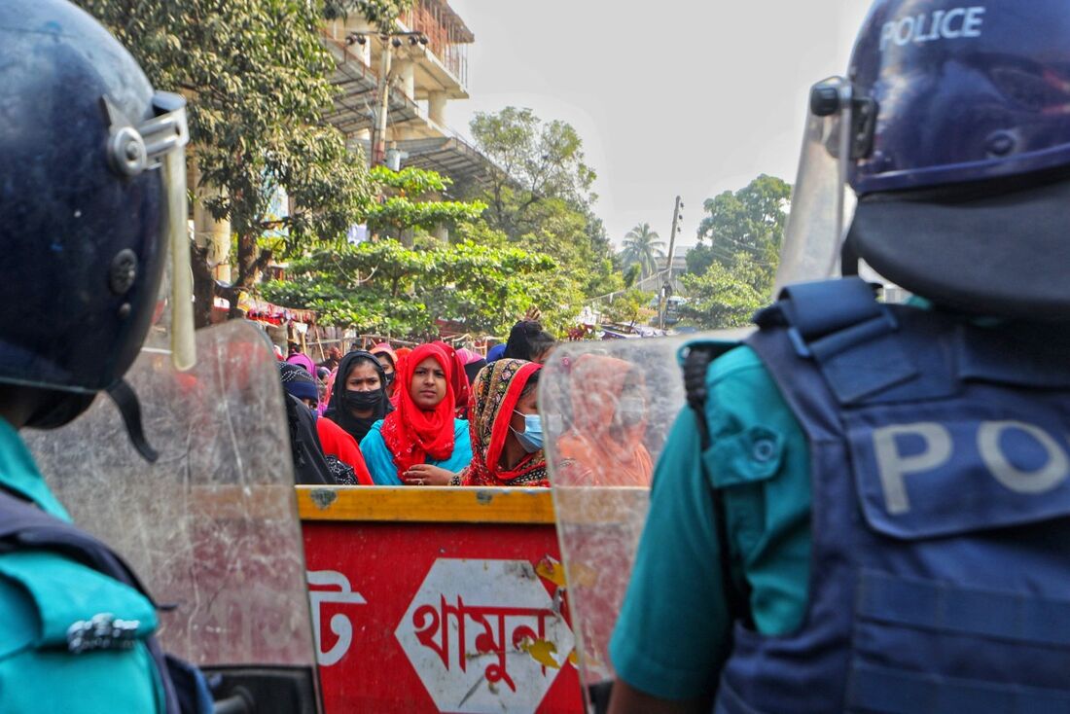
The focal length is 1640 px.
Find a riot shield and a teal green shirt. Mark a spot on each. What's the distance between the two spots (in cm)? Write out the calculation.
Riot shield: pixel (603, 470), depth ~ 235.2 cm
Teal green shirt: pixel (691, 546), depth ~ 206.1 cm
Offset in the image plane ~ 12.3 cm
Depth offset = 235.2 - 206.1 = 29.1 cm
Straight-line distance = sqrt(offset in the image plane**2 + depth offset**2) = sqrt(12.3**2 + 29.1**2) = 31.6 cm
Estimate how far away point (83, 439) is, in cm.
235.4
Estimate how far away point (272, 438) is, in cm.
231.0
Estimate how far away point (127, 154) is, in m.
2.16
